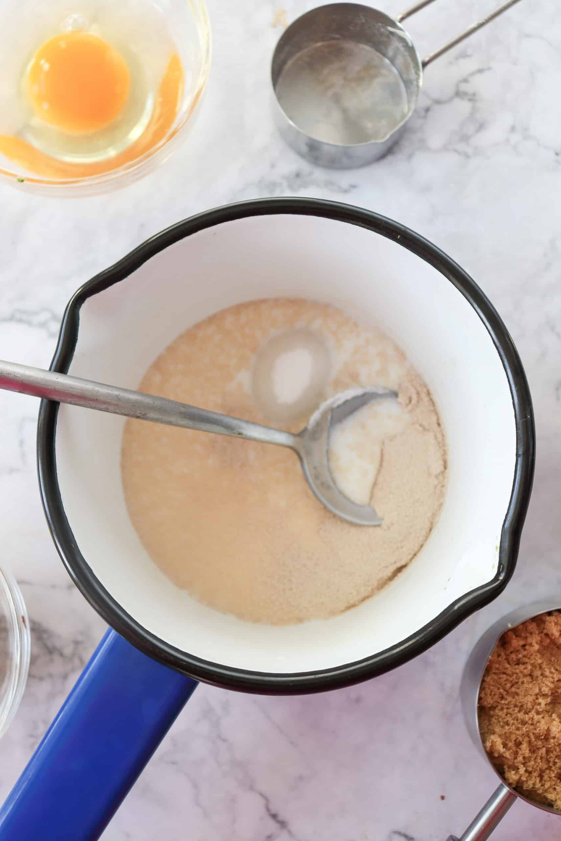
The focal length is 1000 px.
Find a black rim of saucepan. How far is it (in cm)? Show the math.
Position in the image: (357, 666)
Endpoints: (158, 659), (431, 245)
Apparent size = sqrt((431 - 158)^2 + (659 - 245)^2) = 496 px
True size: about 16.2 cm
Depth = focal length * true size / apparent size = 1000 * 16.2 / 496 = 32.7 cm
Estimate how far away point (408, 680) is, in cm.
40.6
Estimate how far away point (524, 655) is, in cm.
37.6
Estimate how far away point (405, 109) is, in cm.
41.7
